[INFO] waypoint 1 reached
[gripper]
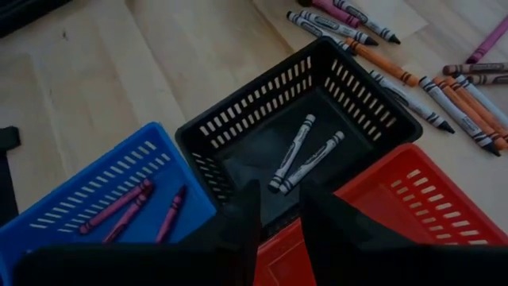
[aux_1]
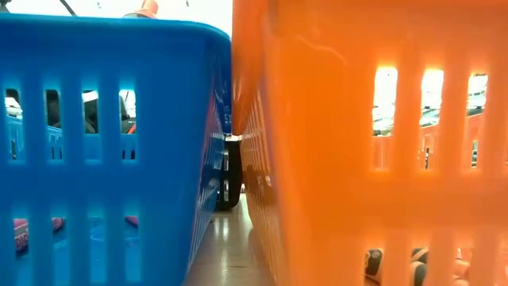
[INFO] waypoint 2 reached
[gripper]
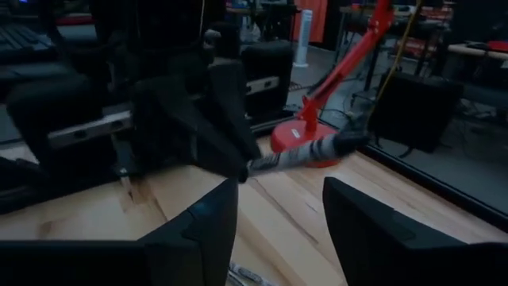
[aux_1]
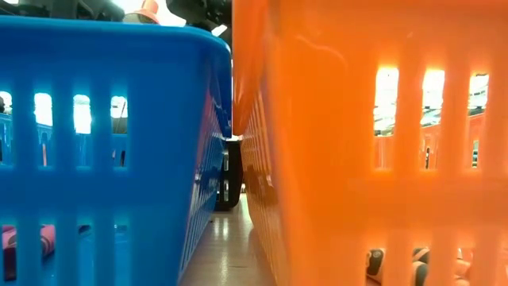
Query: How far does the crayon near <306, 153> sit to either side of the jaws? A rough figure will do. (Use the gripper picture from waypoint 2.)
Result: 7 mm to the right.
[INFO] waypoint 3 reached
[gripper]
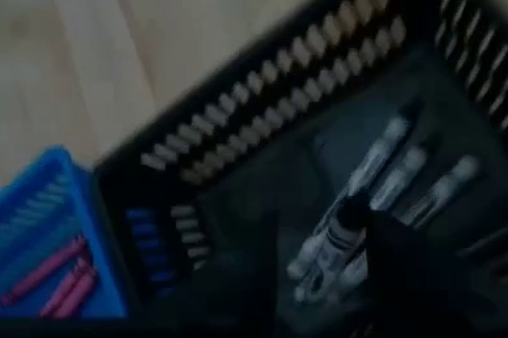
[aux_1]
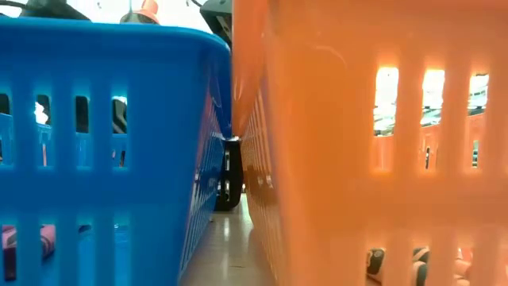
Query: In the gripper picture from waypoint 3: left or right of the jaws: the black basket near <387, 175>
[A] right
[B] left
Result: [A] right
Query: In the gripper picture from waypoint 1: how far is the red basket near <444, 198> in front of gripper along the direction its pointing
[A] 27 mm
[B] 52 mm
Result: [B] 52 mm
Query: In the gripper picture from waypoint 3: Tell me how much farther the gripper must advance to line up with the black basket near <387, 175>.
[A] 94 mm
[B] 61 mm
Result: [B] 61 mm
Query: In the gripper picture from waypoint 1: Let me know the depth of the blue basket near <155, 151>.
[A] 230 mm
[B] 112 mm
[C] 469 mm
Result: [A] 230 mm
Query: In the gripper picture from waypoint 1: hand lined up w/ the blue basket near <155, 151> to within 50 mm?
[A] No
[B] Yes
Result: [A] No
